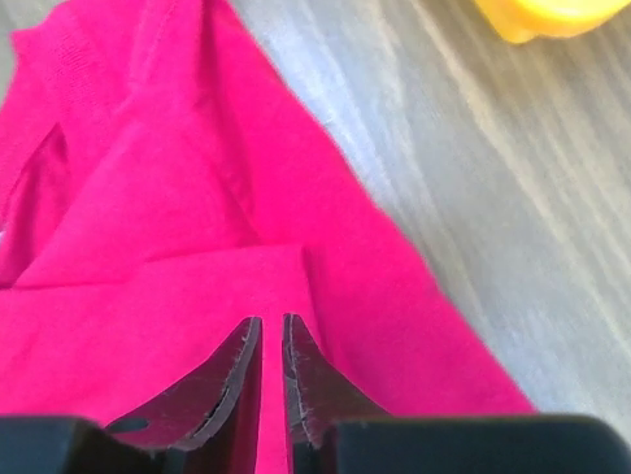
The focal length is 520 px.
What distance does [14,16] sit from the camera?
217 millimetres

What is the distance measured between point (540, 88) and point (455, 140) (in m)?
0.035

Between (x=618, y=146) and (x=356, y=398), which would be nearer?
(x=356, y=398)

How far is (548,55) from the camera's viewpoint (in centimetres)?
19.1

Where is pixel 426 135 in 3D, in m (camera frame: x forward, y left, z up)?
(0.196, -0.041, 0.038)

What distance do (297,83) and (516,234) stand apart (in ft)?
0.328

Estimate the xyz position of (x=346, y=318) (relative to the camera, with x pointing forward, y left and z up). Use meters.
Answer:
(0.189, -0.011, -0.030)

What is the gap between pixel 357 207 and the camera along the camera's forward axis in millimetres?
185

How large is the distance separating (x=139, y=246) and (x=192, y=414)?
13.1 centimetres

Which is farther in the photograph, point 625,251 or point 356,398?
point 625,251

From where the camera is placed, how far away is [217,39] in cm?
18.8

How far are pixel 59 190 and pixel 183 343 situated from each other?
0.283ft

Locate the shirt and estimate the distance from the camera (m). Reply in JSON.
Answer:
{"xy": [172, 205], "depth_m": 0.190}

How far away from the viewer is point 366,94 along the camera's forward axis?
0.652ft

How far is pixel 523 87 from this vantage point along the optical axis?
192mm

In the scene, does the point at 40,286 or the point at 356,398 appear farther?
the point at 40,286

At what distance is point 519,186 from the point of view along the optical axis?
0.192 metres

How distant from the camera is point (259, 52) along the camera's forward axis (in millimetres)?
194
